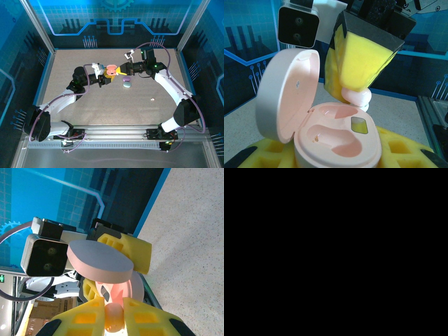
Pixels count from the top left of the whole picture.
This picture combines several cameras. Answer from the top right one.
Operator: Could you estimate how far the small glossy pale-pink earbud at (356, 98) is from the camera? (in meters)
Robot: Looks like 0.089 m.
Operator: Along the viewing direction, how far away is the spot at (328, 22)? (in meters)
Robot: Roughly 0.158 m from the viewpoint.
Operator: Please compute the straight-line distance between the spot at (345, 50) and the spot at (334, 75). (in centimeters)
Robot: Around 2.6 cm, point to point.
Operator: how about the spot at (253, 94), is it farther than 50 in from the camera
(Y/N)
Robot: N.
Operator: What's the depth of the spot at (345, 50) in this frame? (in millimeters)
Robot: Estimated at 87 mm.
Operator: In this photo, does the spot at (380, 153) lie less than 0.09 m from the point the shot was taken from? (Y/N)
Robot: Y.
